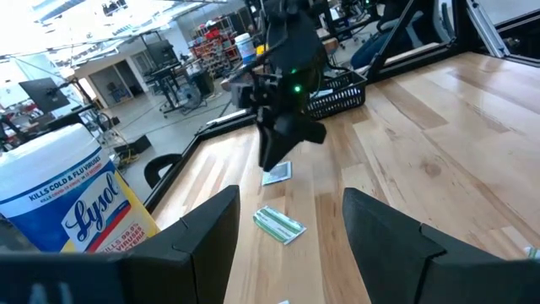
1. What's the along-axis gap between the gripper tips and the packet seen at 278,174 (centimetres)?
35.4 centimetres from the fingertips.
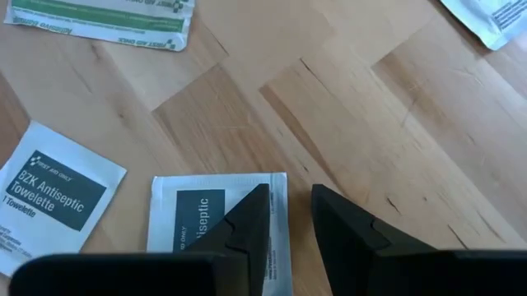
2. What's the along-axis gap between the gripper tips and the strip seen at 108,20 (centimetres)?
3.4 centimetres from the fingertips.
